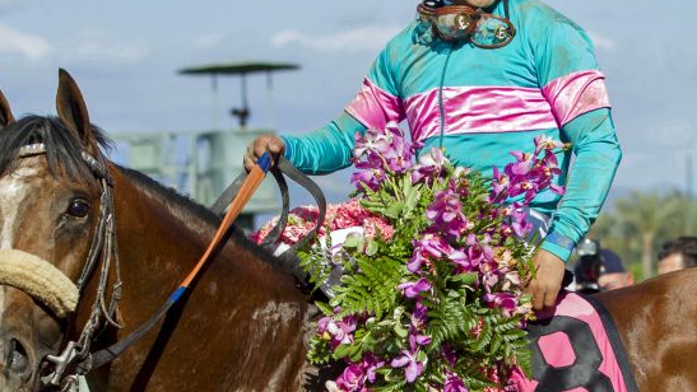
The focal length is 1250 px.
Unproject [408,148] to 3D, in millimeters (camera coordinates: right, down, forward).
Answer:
(187, -149, 3879)

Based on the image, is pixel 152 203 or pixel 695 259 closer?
pixel 152 203

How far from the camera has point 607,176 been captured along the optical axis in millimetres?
3915

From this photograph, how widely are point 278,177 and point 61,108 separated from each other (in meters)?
0.80

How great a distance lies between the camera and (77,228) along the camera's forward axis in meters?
3.41

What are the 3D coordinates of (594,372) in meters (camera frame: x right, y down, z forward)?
(0.77, 0.55, 3.88)

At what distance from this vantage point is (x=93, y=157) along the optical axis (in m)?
3.52

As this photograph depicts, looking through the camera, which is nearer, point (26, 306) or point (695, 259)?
point (26, 306)

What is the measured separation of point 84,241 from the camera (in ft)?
11.3

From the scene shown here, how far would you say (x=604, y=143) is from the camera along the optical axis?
396 centimetres

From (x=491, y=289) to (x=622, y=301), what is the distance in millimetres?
621

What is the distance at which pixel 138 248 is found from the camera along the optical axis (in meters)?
3.62

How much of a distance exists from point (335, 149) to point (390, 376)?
3.44 feet

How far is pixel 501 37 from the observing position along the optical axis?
13.4 feet

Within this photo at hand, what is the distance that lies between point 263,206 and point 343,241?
17512 millimetres

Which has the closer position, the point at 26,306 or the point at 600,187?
the point at 26,306

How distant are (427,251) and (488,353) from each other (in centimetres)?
38

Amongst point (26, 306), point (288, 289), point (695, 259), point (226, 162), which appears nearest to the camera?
point (26, 306)

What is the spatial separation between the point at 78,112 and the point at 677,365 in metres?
2.02

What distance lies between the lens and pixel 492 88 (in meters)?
4.05

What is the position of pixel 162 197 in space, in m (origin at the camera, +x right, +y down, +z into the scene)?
(-0.56, 0.01, 3.79)

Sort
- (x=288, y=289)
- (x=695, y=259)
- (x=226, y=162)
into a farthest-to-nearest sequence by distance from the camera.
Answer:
1. (x=226, y=162)
2. (x=695, y=259)
3. (x=288, y=289)

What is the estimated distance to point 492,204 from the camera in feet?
12.5
